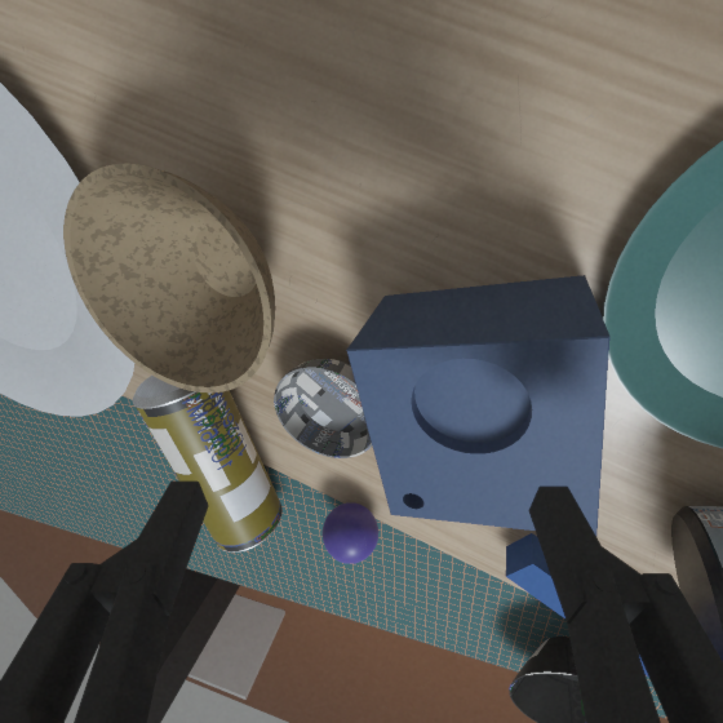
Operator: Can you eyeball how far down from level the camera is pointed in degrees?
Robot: 54
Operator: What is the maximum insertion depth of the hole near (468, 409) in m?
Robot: 0.007
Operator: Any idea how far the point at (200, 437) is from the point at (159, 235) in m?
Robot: 0.116
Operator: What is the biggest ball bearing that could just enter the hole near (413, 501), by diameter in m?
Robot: 0.010
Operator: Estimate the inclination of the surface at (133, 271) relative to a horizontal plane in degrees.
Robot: 57
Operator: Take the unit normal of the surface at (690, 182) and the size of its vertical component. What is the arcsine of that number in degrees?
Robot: 65
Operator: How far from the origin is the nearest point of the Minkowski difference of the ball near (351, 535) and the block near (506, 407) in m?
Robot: 0.068
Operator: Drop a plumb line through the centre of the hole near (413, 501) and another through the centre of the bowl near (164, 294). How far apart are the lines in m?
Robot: 0.151
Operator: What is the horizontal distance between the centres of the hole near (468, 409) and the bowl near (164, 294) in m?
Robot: 0.144
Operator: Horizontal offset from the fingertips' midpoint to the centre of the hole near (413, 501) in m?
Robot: 0.056
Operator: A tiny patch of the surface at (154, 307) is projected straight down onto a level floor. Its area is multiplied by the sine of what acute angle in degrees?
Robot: 33
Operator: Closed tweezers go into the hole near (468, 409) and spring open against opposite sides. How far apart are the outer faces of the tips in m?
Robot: 0.046
